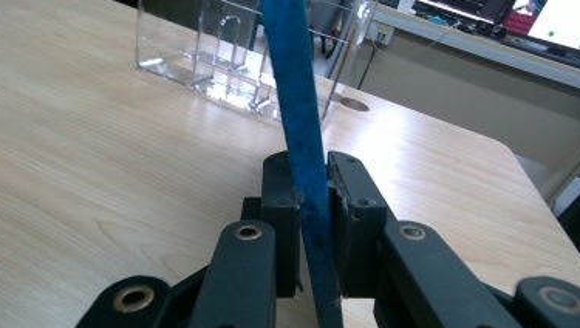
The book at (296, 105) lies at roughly 73 millimetres from the camera.
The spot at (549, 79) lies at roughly 1435 millimetres from the camera.
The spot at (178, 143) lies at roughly 293 millimetres from the camera.
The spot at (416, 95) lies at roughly 1621 millimetres from the camera.
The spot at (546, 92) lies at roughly 1461 millimetres from the camera.
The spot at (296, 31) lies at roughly 66 millimetres from the camera.
